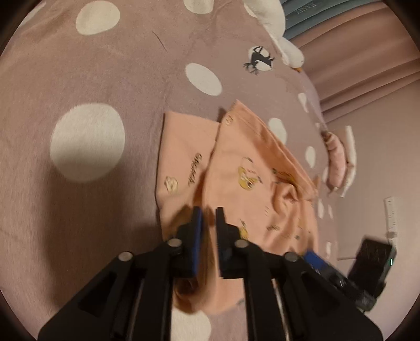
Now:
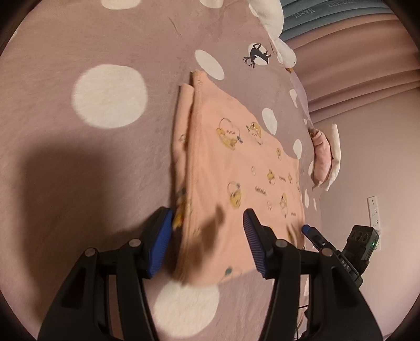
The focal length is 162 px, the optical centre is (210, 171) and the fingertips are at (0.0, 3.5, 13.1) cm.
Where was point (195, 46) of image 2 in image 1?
[186, 59]
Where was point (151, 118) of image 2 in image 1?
[130, 162]
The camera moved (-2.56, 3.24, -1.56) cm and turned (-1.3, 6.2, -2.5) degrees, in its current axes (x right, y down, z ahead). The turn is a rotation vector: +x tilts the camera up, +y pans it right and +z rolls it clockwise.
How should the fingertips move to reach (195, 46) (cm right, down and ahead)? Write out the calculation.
In image 1: (186, 59)
Lens distortion: noticeable, but triangulation still works here
With the camera's turn undone = (186, 59) rotated by (1.3, -6.2, 2.5) degrees = (172, 50)
Disparity in x = 172 − 195 = -23 px
Pixels from centre = 172 − 210 = -38 px
Depth = (focal length × move right − pixels from centre × move ahead) / disparity = (162 × (-2.56) − (-38) × (-1.56)) / (-23) = (-414.72 − 59.28) / (-23) = -474 / (-23) = 20.6 cm
Right of the camera ≈ -2.5 cm
Down from the camera ≈ -20.8 cm
Offset = (right, down, depth) − fingertips = (-2.5, -20.8, 20.6) − (0.0, 3.5, 13.1) = (-2.5, -24.3, 7.5) cm
Between the fingers? no
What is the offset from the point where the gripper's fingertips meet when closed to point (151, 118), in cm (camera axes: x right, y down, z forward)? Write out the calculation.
In image 1: (130, 162)
Lens distortion: small
With the camera's turn undone = (130, 162) rotated by (1.3, -6.2, 2.5) degrees = (107, 154)
Disparity in x = 107 − 151 = -44 px
Pixels from centre = 107 − 210 = -103 px
Depth = (focal length × move right − pixels from centre × move ahead) / disparity = (162 × (-2.56) − (-103) × (-1.56)) / (-44) = (-414.72 − 160.68) / (-44) = -575.4 / (-44) = 13.1 cm
Right of the camera ≈ -5.3 cm
Down from the camera ≈ -4.7 cm
Offset = (right, down, depth) − fingertips = (-5.3, -4.7, 13.1) − (0.0, 3.5, 13.1) = (-5.3, -8.2, 0.0) cm
Between the fingers? no
